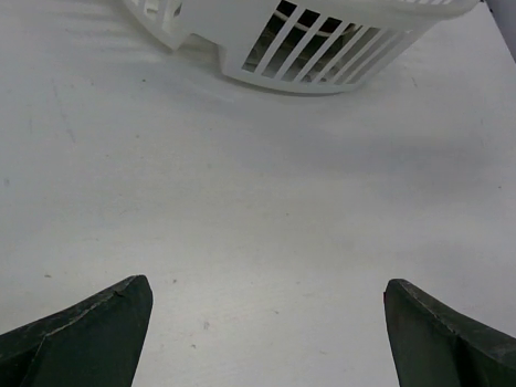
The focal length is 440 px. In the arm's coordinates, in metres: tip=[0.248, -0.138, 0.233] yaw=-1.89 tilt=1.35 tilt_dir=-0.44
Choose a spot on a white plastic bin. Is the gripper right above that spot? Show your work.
White plastic bin: pixel (293, 30)
Where the gripper would land: (143, 369)
Offset right in the picture ~ 0.074 m
Offset up in the picture ~ 0.291 m
Picture right, in the arm's axes = (cos(yaw), sin(yaw)) = (cos(-1.89), sin(-1.89)) = (-0.314, -0.949)
Picture up, in the arm's axes = (-sin(yaw), cos(yaw)) = (0.949, -0.314)
Move = offset right * picture right + offset up * picture up = 0.074 * (-0.314, -0.949) + 0.291 * (0.949, -0.314) = (0.253, -0.162) m
Target = tip + move = (0.248, -0.138) + (0.253, -0.162) = (0.501, -0.300) m
Length of the move = sqrt(0.253**2 + (-0.162)**2) = 0.300 m
Lined up (within 0.02 m)? 0.300 >= 0.02, so no
